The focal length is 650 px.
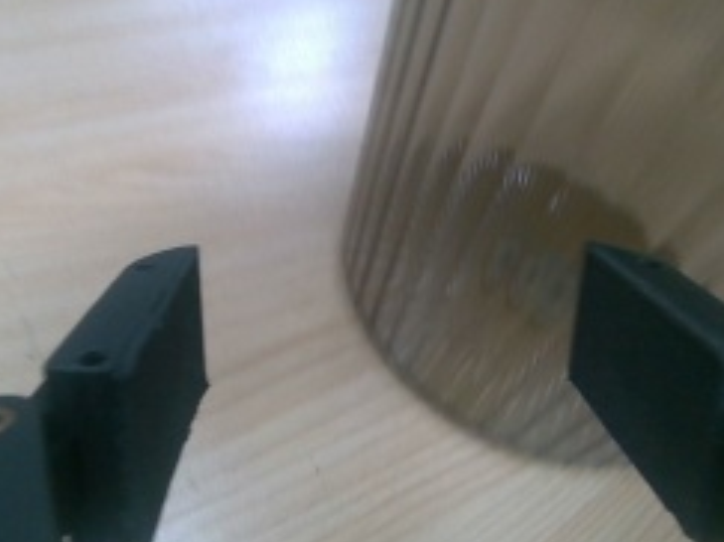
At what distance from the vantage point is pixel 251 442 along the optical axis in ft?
0.70

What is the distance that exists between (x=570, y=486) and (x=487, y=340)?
7.3cm

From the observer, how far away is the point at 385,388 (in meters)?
0.24

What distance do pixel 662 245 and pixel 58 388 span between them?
132mm

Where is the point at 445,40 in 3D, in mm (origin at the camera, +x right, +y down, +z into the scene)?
(20, -57, 159)

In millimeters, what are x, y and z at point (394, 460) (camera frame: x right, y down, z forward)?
(11, 64, 222)

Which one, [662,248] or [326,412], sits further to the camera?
[326,412]

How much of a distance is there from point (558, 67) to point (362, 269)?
113 mm

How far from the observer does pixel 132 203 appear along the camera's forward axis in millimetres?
259

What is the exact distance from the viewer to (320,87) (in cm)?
33.6

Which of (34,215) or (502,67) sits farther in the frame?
(34,215)

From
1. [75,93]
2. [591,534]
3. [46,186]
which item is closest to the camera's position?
[591,534]

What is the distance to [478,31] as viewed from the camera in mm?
151

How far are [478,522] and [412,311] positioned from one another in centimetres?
7.3

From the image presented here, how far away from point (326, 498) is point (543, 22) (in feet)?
0.50

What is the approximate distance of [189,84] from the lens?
31.2 centimetres

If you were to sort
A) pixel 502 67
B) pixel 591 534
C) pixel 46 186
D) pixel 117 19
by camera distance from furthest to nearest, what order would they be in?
pixel 117 19 → pixel 46 186 → pixel 591 534 → pixel 502 67

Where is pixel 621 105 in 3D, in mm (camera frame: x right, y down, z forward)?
(54, -35, 138)

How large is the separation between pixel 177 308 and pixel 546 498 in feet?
0.60

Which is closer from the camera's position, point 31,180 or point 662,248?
point 662,248

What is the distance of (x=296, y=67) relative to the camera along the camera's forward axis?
0.34m

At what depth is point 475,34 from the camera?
0.497ft

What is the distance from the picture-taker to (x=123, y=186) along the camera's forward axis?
264mm
